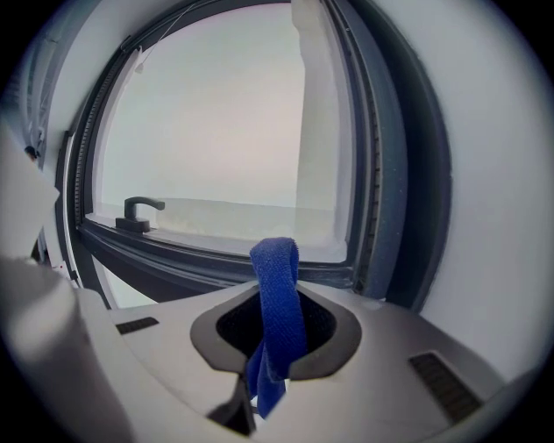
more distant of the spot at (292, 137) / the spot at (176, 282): the spot at (292, 137)
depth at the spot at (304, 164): 6.5 inches
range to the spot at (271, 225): 7.3 inches
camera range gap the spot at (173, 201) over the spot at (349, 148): 2.7 inches
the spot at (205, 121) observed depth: 6.8 inches
